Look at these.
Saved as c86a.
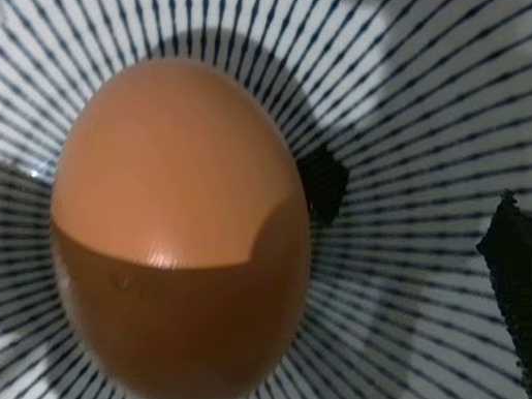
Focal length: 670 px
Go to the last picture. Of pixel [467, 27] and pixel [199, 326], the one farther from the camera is pixel [467, 27].
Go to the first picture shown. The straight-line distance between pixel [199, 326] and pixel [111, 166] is 26 mm.
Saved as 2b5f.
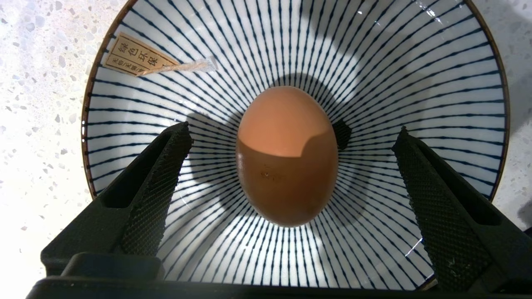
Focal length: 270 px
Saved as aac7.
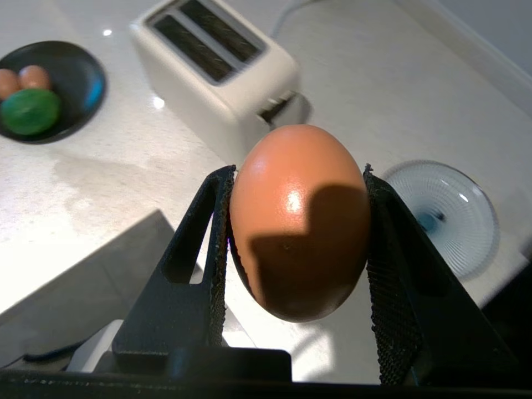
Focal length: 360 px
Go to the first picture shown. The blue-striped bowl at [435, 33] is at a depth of 129 mm.
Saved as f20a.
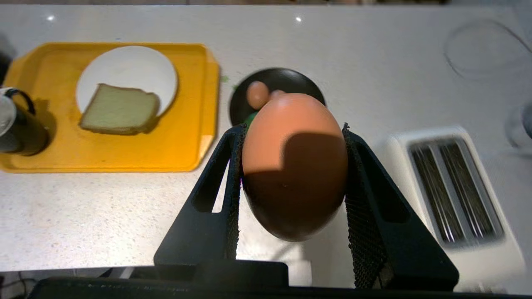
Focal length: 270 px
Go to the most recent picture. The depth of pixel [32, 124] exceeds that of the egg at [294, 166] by 386 mm.
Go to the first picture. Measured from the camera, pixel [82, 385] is 133 mm away.
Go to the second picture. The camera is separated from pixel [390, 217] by 139 mm.
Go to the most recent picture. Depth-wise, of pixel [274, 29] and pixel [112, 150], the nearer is pixel [112, 150].
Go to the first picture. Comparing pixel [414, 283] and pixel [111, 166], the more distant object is pixel [414, 283].
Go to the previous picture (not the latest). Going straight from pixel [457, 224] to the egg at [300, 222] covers 513 mm.
